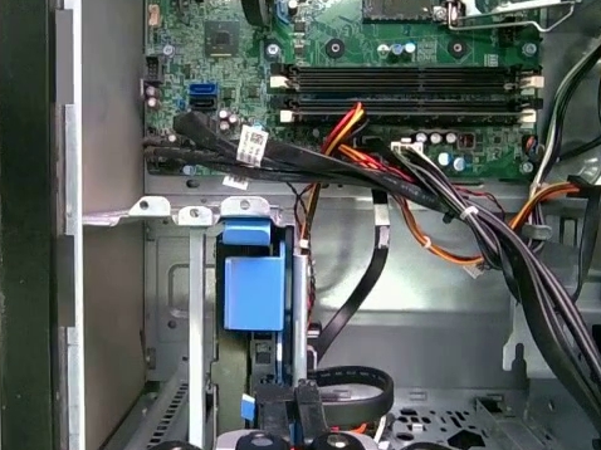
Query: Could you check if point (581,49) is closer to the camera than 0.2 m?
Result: No.
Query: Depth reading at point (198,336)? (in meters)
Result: Approximately 0.181 m.
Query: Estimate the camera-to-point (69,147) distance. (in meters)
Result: Approximately 0.161 m.
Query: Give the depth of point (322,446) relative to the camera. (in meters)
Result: It's about 0.111 m away.
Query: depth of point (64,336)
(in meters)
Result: It's about 0.166 m away.
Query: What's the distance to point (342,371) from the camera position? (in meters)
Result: Estimated at 0.226 m.
